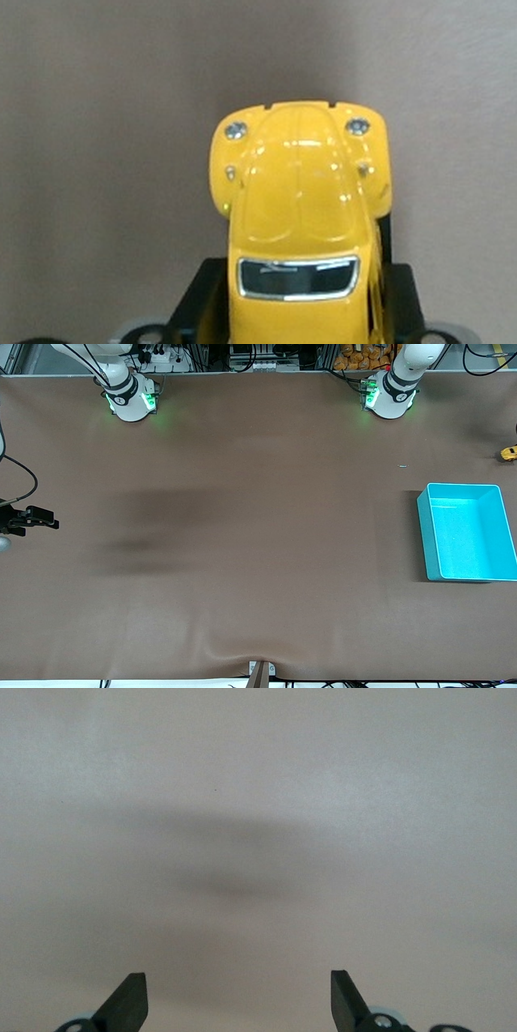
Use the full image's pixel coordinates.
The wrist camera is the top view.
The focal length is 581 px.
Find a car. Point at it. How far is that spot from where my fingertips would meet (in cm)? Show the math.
Where the fingertips would meet: at (306, 315), depth ≈ 16.4 cm
Car: at (300, 209), depth ≈ 14.1 cm
Forward = object depth − fingertip depth = 14.1 − 16.4 = -2.3 cm
Right of the fingertips ≈ 0.0 cm
Down from the fingertips ≈ -3.5 cm
Total distance = √(forward² + right² + down²) = √((-2.3)² + 0.0² + (-3.5)²) = 4.2 cm
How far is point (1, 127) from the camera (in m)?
0.202
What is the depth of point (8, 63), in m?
0.199
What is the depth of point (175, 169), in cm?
20.2
